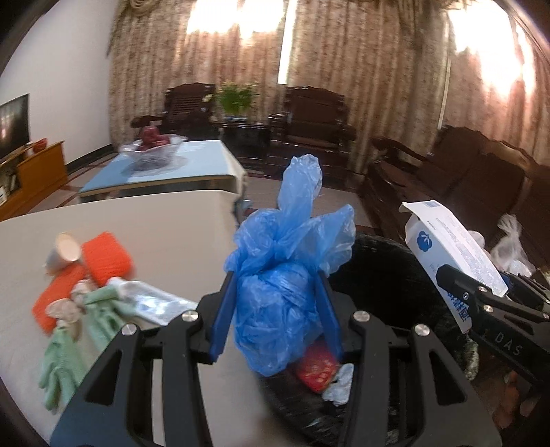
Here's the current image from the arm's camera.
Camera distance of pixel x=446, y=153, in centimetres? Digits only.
133
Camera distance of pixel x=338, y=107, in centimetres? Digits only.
218
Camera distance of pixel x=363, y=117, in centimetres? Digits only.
232
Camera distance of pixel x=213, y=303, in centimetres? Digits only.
9
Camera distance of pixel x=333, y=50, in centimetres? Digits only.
192
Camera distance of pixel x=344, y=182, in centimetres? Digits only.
199
